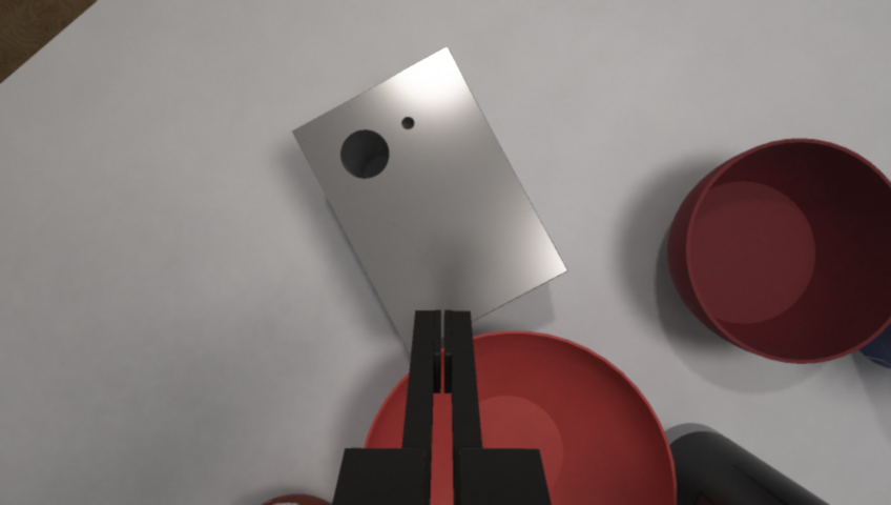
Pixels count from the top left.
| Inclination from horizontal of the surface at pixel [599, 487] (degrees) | 36 |
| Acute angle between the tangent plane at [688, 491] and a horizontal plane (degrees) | 90 |
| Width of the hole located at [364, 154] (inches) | 1.0 |
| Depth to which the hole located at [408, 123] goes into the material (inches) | 0.4 |
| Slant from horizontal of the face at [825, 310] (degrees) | 71 |
